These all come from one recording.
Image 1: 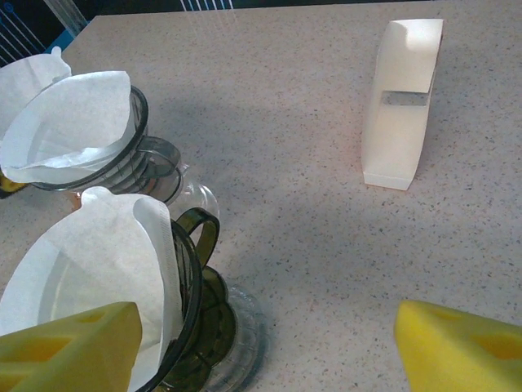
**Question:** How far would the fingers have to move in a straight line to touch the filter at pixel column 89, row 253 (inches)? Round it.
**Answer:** Approx. 5 in.

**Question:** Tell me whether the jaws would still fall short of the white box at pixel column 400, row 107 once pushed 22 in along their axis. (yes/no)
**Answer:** No.

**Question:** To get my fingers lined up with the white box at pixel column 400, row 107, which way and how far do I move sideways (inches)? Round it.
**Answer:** 5 in right.

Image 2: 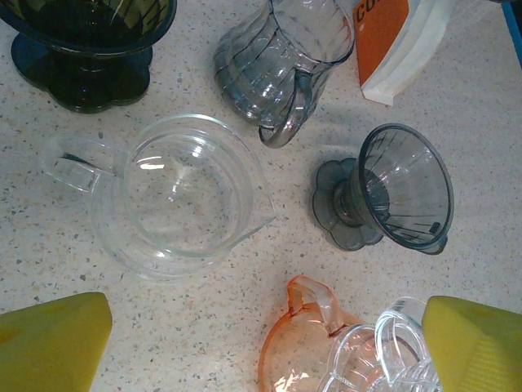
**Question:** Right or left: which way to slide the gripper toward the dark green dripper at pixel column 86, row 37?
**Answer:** Left.

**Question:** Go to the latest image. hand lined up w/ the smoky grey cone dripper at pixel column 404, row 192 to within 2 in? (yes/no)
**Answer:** No.

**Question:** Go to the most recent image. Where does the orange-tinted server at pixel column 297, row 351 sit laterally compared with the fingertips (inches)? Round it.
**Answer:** 1 in right.

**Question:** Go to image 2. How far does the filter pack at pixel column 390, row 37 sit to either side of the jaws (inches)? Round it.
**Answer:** 5 in right.

